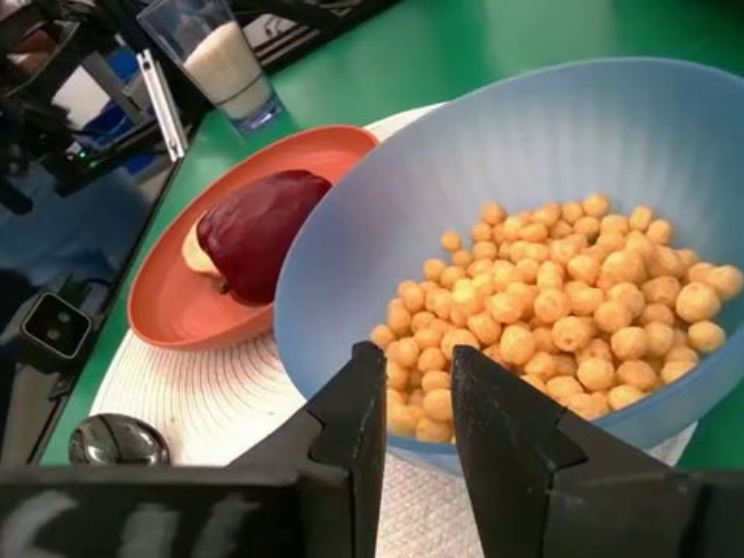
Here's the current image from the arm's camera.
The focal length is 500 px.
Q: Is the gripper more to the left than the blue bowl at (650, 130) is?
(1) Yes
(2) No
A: 1
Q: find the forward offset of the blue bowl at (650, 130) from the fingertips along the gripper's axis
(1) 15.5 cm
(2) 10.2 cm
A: 2
